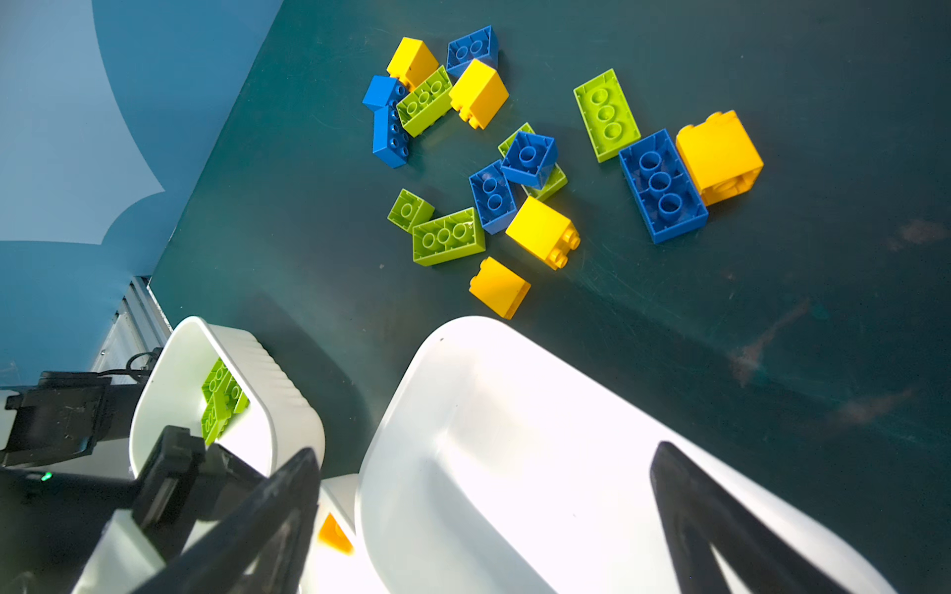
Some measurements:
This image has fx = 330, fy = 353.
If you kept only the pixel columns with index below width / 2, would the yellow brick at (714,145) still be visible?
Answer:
no
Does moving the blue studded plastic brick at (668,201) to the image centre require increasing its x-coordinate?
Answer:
no
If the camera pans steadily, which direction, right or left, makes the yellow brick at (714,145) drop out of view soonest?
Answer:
left
